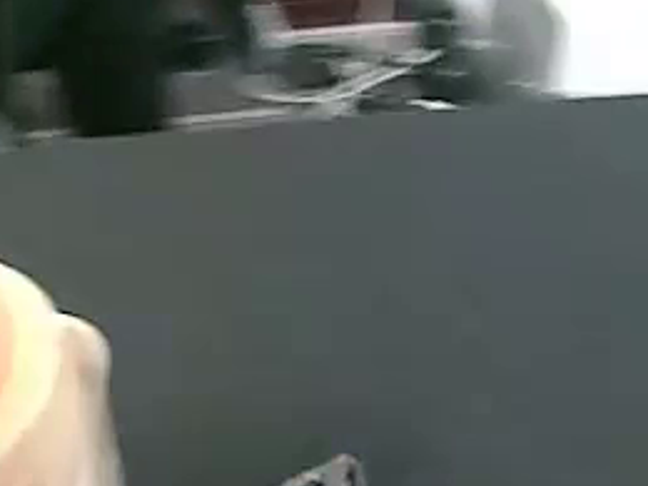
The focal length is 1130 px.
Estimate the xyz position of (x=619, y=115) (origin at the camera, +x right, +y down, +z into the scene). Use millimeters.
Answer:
(144, -63, 547)

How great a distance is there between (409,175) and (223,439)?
0.163 meters

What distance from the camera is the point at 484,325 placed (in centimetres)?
45.9

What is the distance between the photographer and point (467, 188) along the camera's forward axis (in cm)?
51.5

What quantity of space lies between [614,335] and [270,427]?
14.4cm

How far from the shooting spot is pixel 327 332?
459 mm

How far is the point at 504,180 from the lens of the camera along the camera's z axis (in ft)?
1.700

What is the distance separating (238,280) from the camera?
481 millimetres

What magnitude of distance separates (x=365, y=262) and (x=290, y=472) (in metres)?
0.108

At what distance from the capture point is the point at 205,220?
507 millimetres

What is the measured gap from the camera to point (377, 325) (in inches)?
18.16

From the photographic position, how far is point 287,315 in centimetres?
46.6

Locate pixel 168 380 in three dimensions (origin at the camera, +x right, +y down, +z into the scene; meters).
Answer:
(-0.060, 0.054, 0.446)

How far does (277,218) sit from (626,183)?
0.161m

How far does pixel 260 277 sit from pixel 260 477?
0.099m

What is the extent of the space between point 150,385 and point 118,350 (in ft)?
0.075

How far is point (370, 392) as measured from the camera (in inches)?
17.20

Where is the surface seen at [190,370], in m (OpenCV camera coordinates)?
(-0.052, 0.050, 0.449)
